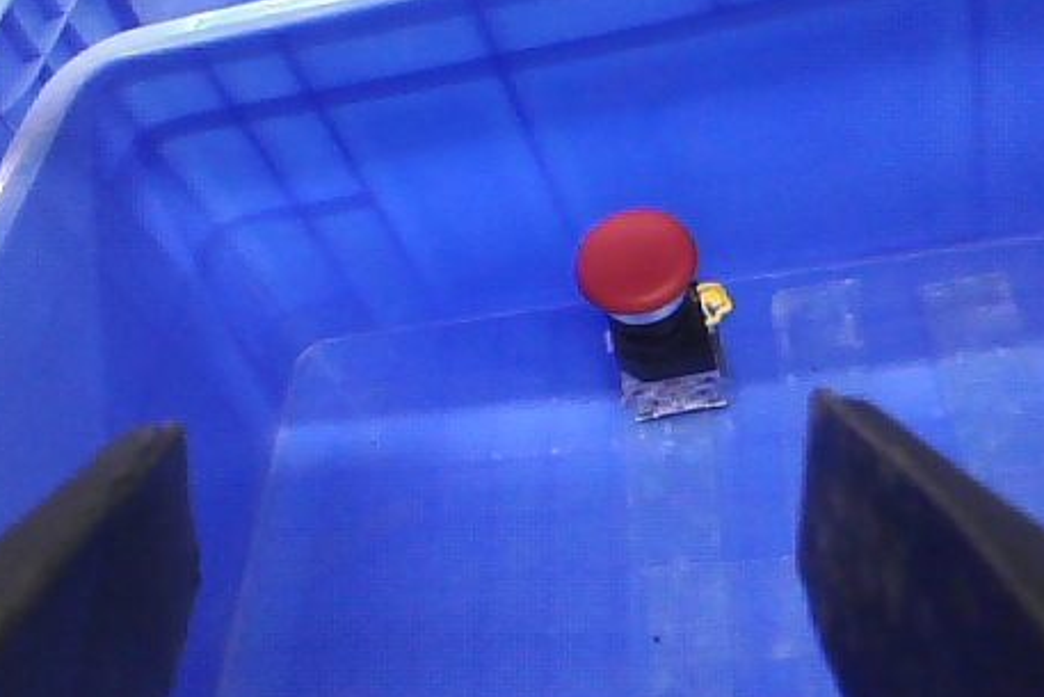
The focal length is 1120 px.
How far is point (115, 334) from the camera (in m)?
0.360
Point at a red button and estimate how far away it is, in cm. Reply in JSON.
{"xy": [640, 257], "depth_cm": 34.9}
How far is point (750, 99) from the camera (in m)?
0.358
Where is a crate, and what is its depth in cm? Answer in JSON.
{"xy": [908, 76], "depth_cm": 34.9}
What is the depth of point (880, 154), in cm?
37.2
